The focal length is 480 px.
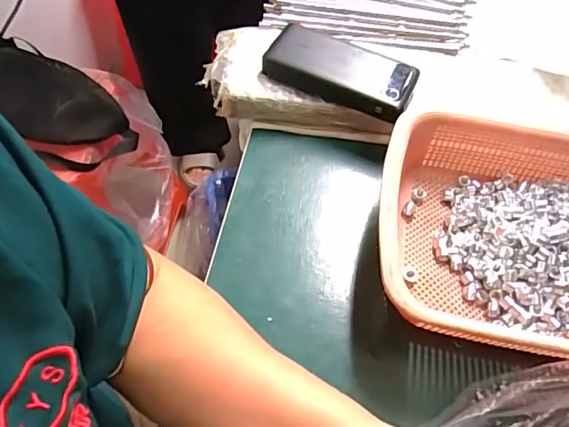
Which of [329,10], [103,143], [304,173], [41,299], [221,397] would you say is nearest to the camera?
[41,299]

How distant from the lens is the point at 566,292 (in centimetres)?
40.3

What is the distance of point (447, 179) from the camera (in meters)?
0.48

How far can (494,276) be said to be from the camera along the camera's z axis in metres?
0.41

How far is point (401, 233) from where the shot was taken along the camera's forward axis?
45.0 centimetres

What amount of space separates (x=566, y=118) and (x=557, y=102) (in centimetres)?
2.2

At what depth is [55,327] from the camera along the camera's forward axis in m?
0.22

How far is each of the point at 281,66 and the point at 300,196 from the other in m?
0.14

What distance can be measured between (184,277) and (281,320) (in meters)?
0.09

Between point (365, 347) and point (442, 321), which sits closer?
point (442, 321)

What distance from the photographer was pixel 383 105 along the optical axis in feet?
1.56

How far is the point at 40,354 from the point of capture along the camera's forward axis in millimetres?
218

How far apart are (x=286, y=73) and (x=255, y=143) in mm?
78

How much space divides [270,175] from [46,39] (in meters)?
1.34

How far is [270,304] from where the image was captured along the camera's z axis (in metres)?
0.42

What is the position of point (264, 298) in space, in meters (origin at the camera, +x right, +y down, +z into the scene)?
(-0.016, 0.074, 0.423)

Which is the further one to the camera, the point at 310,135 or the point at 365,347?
the point at 310,135

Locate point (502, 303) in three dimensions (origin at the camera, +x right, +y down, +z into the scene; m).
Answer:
(0.190, 0.078, 0.405)

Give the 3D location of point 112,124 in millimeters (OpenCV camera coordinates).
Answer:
(-280, -147, 819)

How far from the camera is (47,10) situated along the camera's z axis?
4.744ft

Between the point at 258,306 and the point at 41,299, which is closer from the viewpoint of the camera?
the point at 41,299

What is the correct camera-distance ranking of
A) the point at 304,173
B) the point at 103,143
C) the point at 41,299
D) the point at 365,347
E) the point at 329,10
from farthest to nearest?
the point at 103,143 → the point at 329,10 → the point at 304,173 → the point at 365,347 → the point at 41,299
